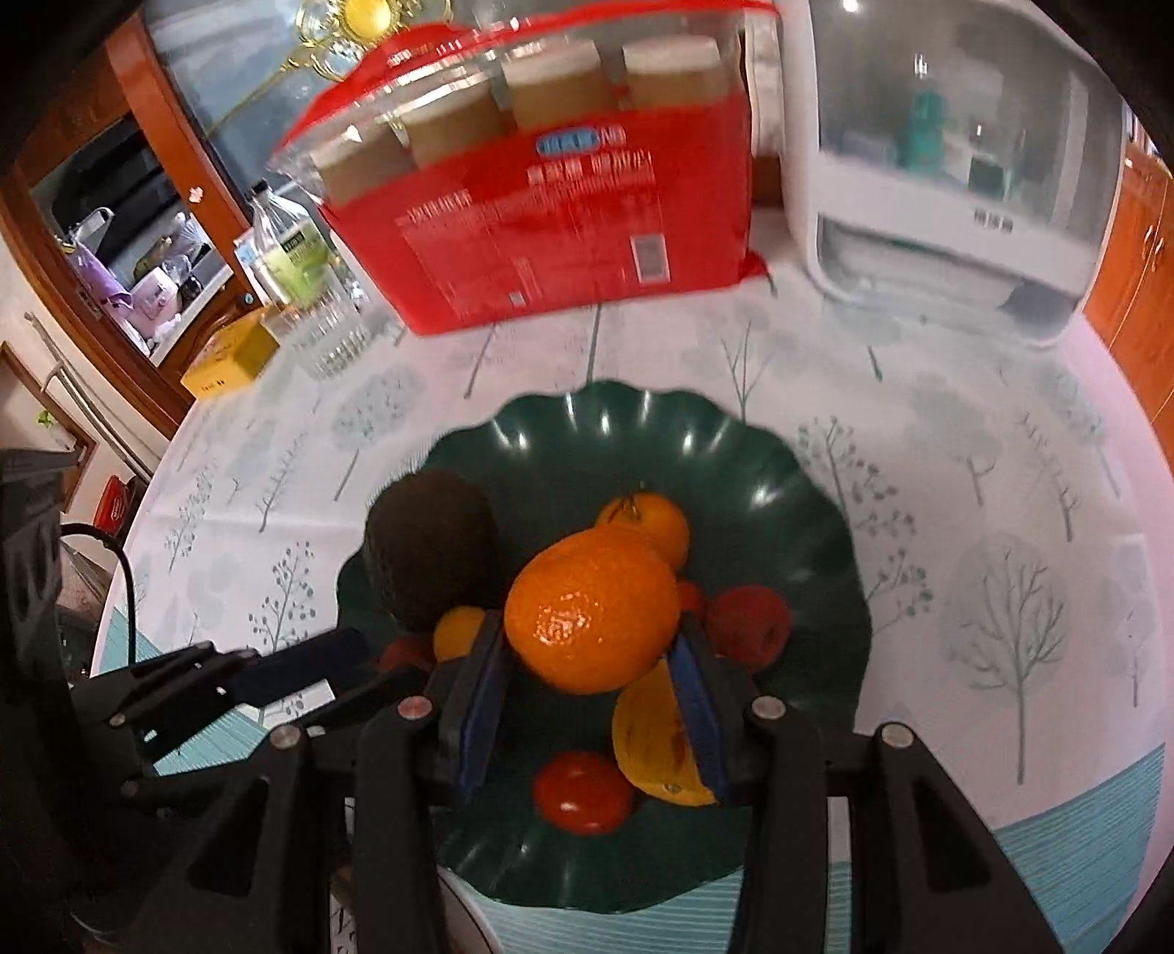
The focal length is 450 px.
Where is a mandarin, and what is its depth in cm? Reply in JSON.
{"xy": [593, 610], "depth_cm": 9.8}
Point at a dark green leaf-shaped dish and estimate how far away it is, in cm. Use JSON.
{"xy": [548, 461], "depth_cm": 23.0}
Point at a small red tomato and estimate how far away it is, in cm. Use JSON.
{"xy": [580, 789], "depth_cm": 13.4}
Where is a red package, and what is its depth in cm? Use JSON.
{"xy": [629, 197], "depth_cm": 22.1}
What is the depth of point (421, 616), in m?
0.177
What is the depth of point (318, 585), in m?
0.240
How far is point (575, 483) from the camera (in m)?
0.222
